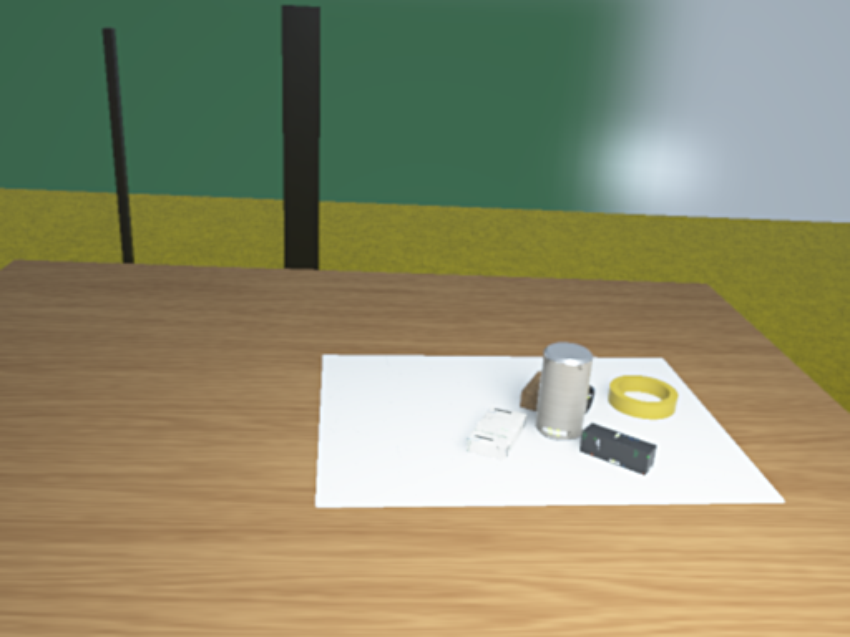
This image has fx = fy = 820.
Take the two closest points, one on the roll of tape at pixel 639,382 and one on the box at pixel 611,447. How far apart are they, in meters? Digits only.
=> 0.112
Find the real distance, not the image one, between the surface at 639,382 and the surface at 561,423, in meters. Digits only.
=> 0.222
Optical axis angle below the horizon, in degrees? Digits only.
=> 22
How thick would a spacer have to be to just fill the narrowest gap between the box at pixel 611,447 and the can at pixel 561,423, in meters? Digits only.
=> 0.015
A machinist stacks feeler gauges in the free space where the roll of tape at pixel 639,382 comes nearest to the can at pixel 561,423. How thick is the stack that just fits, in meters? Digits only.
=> 0.085
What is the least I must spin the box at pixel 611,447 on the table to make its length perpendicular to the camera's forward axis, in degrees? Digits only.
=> 35
